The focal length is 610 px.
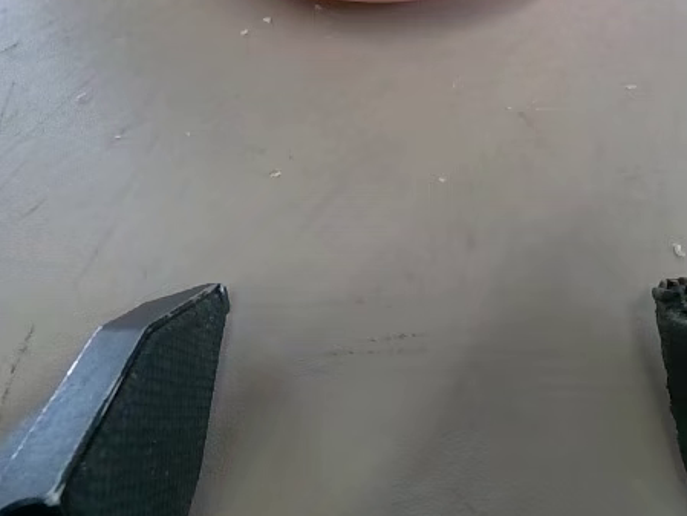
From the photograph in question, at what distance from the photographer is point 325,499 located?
0.09 meters

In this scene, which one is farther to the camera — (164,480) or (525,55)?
(525,55)

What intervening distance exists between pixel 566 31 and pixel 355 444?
11.7 cm

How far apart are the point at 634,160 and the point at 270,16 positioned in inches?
3.80

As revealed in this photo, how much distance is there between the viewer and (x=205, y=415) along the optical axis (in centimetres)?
8.9

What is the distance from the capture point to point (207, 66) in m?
0.14

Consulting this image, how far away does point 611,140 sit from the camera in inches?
4.97

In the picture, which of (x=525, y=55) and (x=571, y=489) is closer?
(x=571, y=489)

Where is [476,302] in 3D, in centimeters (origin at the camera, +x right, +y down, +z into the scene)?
(2.4, 0.8, 10.5)

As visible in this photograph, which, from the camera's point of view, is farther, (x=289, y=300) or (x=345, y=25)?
(x=345, y=25)

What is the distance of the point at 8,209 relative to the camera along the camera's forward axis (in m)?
0.12

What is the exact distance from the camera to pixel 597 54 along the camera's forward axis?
5.52 inches

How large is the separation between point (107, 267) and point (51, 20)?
0.282ft

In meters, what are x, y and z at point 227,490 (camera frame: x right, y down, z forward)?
(-0.017, 0.035, 0.091)

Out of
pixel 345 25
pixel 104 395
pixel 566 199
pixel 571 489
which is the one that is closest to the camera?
pixel 104 395

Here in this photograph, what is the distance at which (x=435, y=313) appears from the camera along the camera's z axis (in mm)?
105

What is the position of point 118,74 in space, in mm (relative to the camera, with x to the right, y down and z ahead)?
(-53, -44, 146)

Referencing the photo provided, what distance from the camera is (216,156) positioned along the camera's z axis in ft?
0.42

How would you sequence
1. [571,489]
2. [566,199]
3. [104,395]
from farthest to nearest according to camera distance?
[566,199]
[571,489]
[104,395]

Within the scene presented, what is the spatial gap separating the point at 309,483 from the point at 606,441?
47 mm

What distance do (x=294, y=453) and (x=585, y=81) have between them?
10.3 cm

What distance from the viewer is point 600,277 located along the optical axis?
107mm

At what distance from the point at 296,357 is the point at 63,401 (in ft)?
0.14
